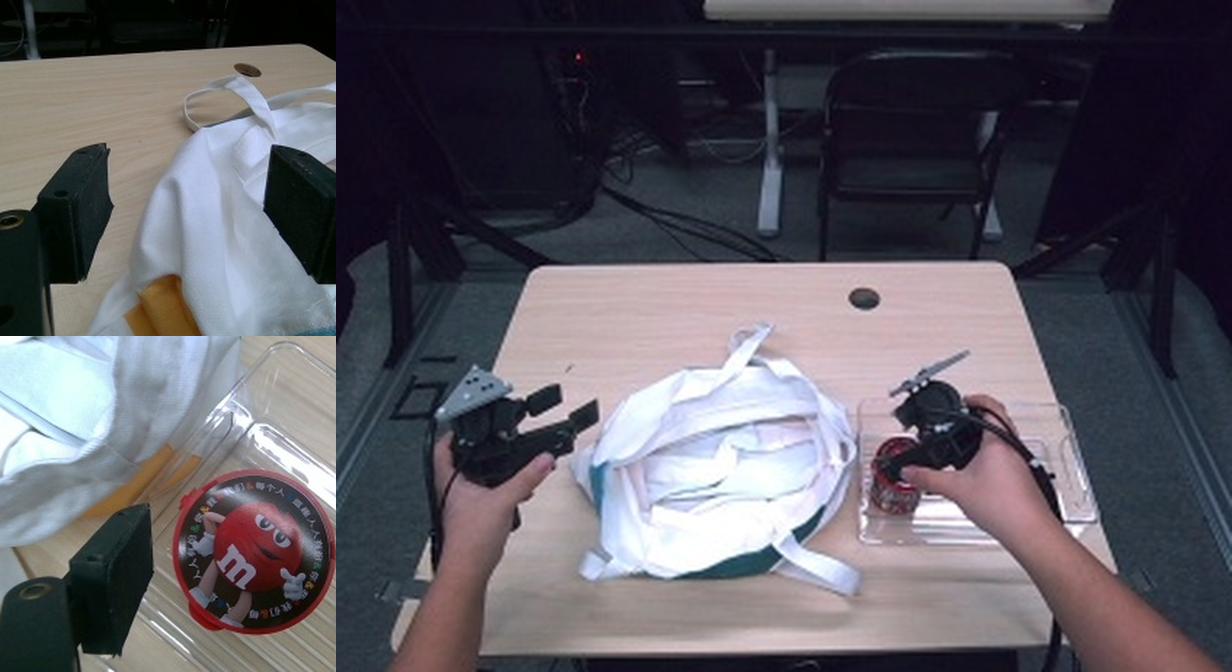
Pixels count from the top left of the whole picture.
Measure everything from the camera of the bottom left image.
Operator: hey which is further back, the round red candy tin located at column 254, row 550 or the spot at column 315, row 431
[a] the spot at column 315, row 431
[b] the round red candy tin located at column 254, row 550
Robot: a
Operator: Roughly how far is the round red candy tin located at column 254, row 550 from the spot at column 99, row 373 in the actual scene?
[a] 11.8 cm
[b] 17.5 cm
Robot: b
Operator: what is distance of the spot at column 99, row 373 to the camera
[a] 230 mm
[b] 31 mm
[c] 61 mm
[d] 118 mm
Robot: a
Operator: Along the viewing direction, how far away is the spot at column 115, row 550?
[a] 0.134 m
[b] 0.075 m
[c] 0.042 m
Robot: b
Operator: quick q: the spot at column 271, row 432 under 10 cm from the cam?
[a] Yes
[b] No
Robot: b
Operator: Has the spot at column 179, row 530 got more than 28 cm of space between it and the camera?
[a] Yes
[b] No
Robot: b
